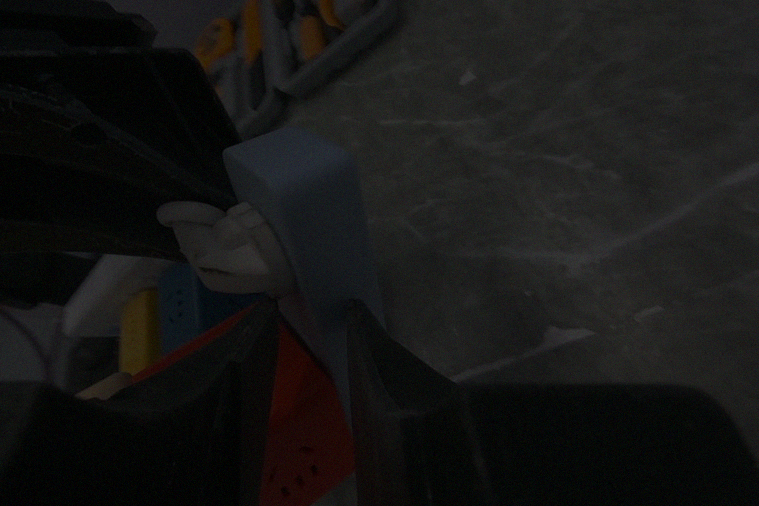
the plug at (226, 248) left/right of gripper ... left
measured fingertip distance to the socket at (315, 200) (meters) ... 0.040
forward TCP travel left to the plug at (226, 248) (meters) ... 0.010
